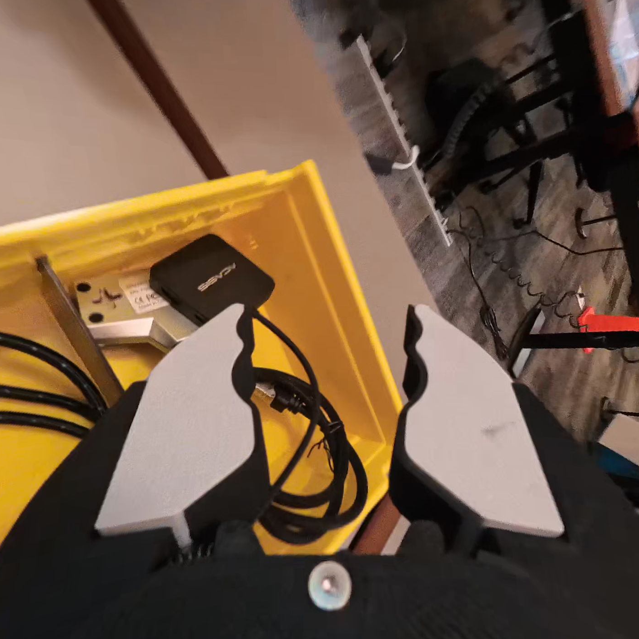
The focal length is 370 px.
Q1. the depth at point (x=42, y=265)?
A1. Approx. 158 mm

Q2. the depth at point (x=24, y=285)?
A2. Approx. 186 mm

Q3. the depth at point (x=210, y=545)?
A3. Approx. 68 mm

Q4. the depth at point (x=361, y=16)?
A4. Approx. 1417 mm

Q5. the depth at point (x=413, y=489)?
A5. Approx. 70 mm

Q6. the depth at point (x=567, y=474)?
A6. Approx. 67 mm

